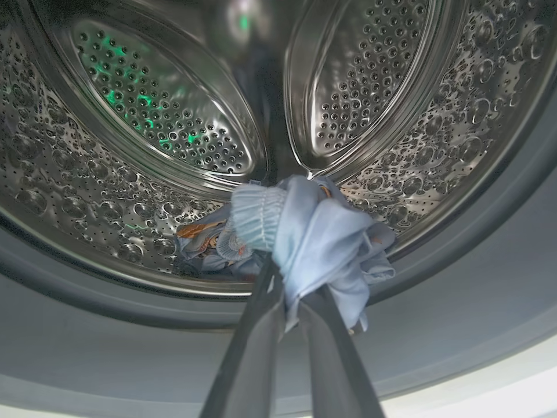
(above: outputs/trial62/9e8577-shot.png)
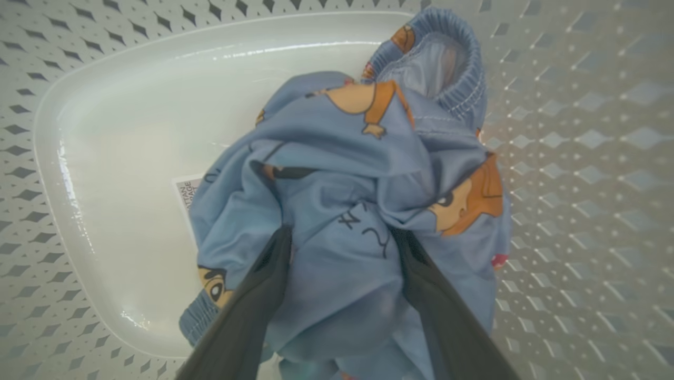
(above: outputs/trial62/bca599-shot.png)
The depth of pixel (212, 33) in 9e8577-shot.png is 0.354 metres.
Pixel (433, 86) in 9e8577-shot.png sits 0.356 metres from the camera.
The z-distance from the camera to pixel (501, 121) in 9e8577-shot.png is 0.259 metres.
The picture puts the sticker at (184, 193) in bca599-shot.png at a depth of 0.120 metres.
